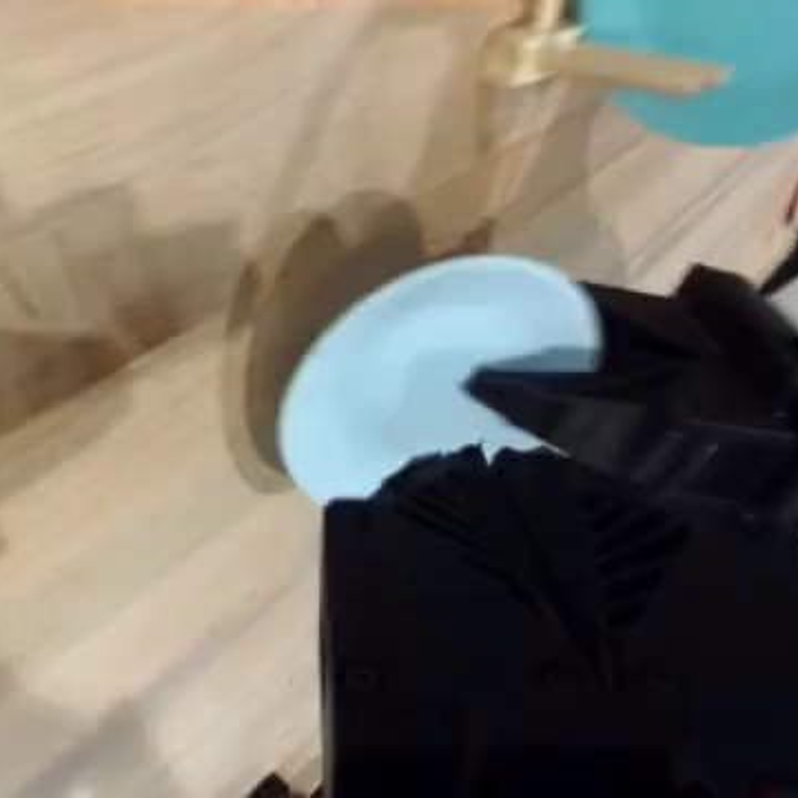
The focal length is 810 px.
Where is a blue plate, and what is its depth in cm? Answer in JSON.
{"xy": [377, 406], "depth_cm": 28.5}
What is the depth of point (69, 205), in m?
0.188
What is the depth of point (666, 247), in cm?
56.9
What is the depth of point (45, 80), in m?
0.168
